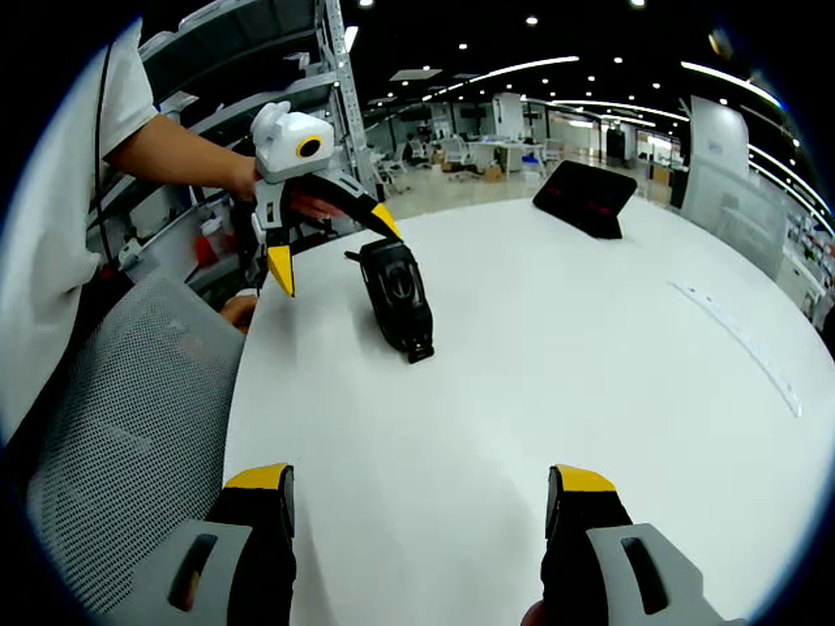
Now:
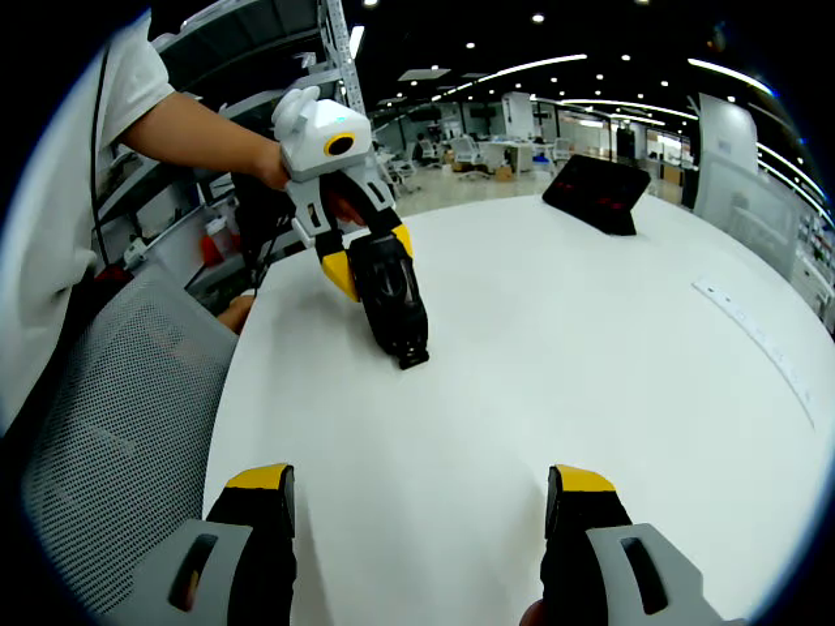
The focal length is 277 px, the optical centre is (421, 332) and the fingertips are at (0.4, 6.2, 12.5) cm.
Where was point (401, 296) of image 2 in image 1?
[409, 298]
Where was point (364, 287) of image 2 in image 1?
[375, 289]
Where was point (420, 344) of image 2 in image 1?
[427, 341]
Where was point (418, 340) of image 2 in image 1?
[425, 337]
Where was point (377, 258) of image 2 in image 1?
[389, 263]
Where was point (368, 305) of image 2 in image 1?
[378, 305]
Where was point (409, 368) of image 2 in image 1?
[416, 362]
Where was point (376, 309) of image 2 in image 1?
[386, 309]
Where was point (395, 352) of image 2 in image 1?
[404, 348]
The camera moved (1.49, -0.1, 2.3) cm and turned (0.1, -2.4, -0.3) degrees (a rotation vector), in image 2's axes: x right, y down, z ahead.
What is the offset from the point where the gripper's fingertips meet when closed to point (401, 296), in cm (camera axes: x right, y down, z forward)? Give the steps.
Match in image 1: (409, 298)
Lens distortion: small
Corrected for the turn = (409, 298) rotated by (-0.1, 2.4, 0.3) degrees = (421, 298)
Disparity in x = 421 - 401 = 20 px
Pixels from centre = 421 - 421 = 0 px
Depth = (focal length * move right - pixels from centre * move ahead) / disparity = (277 * 1.49 - 0 * 2.3) / 20 = (412.73 - 0) / 20 = 412.73 / 20 = 20.6 cm
Right of the camera = (x - centre x) * depth / focal length = (401 - 421) * 20.6 / 277 = -1.5 cm
Down from the camera = (y - centre y) * depth / focal length = (296 - 332) * 20.6 / 277 = -2.7 cm
Offset = (right, down, depth) - fingertips = (-1.5, -2.7, 20.6) - (0.4, 6.2, 12.5) = (-1.9, -8.9, 8.1) cm
Is that point where the fingertips would close? no
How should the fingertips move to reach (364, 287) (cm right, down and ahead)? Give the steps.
Match in image 1: (375, 289)
Lens distortion: small
Corrected for the turn = (375, 289) rotated by (-0.1, 2.4, 0.3) degrees = (387, 290)
Disparity in x = 387 - 364 = 23 px
Pixels from centre = 387 - 421 = -34 px
Depth = (focal length * move right - pixels from centre * move ahead) / disparity = (277 * 1.49 - (-34) * 2.3) / 23 = (412.73 - (-78.2)) / 23 = 490.93 / 23 = 21.3 cm
Right of the camera = (x - centre x) * depth / focal length = (364 - 421) * 21.3 / 277 = -4.4 cm
Down from the camera = (y - centre y) * depth / focal length = (287 - 332) * 21.3 / 277 = -3.5 cm
Offset = (right, down, depth) - fingertips = (-4.4, -3.5, 21.3) - (0.4, 6.2, 12.5) = (-4.8, -9.7, 8.8) cm
Is that point where the fingertips would close? no
